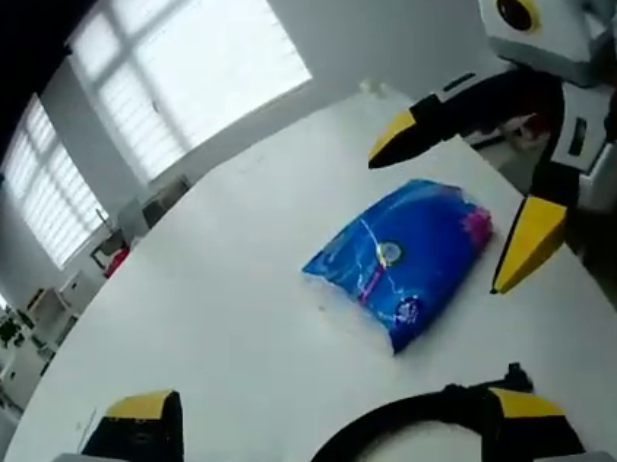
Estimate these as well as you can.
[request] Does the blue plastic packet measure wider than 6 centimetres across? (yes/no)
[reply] yes
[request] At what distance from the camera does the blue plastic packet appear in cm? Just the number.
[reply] 20.3
